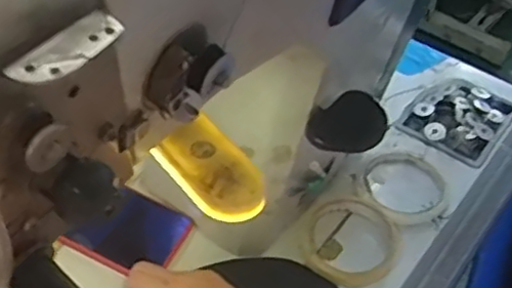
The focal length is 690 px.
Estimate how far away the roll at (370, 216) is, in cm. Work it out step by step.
Edges: (301, 245), (401, 245)
Actual size ≈ 9.3 cm
Apparent size = 401 − 301 = 100 px
Distance = focal length × actual size / apparent size = 690 × 9.3 / 100 = 64.2 cm
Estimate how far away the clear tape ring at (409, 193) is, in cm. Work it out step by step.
Edges: (361, 188), (446, 188)
Actual size ≈ 8.3 cm
Apparent size = 446 − 361 = 85 px
Distance = focal length × actual size / apparent size = 690 × 8.3 / 85 = 67.4 cm
